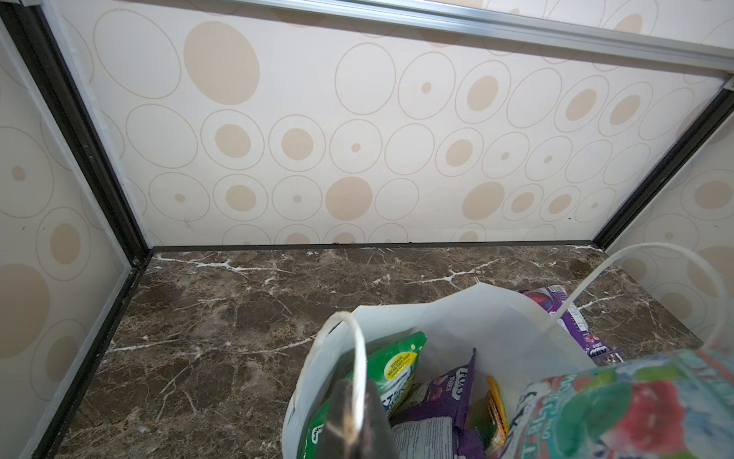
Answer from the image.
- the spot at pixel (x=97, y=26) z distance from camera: 14.2 inches.
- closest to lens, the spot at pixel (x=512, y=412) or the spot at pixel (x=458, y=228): The spot at pixel (x=512, y=412).
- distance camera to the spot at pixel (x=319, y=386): 7.9 inches.
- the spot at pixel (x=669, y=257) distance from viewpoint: 28.6 inches.
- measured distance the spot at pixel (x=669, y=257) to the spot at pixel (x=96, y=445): 45.8 inches.
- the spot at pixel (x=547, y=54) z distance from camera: 20.2 inches.
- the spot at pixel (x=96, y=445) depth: 12.4 inches.
